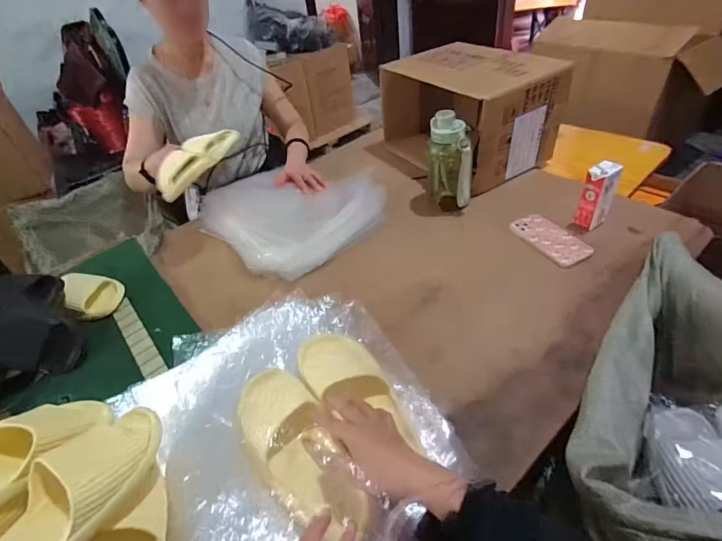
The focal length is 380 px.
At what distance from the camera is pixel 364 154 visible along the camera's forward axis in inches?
42.67

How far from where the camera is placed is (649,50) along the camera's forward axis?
56.13 inches

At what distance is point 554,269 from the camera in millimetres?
721

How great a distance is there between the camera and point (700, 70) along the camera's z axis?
138.5 centimetres

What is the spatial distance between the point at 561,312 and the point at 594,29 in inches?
59.99

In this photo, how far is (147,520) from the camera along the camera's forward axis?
444 millimetres

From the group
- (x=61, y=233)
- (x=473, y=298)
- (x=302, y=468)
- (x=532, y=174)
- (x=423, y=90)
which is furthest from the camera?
(x=61, y=233)

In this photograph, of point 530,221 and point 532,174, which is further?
point 532,174

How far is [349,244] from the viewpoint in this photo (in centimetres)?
82.9

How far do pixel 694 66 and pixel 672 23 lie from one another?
223mm

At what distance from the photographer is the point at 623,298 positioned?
2.087 ft

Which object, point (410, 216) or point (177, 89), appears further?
point (177, 89)

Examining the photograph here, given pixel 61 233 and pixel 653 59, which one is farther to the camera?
pixel 653 59

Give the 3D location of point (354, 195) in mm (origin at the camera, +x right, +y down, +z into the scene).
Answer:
(-16, -182, 928)

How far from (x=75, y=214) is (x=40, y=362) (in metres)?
0.73

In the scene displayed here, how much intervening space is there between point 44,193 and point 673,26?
8.244ft

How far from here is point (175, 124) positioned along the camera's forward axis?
1048 mm

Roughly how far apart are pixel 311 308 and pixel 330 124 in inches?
77.89

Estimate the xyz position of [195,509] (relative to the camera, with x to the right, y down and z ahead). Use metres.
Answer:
(-0.193, 0.279, 0.448)

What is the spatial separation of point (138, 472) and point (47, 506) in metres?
0.10

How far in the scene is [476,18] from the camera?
7.851 feet

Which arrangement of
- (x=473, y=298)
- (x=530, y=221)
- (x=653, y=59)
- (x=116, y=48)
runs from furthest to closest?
1. (x=116, y=48)
2. (x=653, y=59)
3. (x=530, y=221)
4. (x=473, y=298)

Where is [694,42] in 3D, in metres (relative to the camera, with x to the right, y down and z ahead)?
(1.180, -0.805, 1.355)
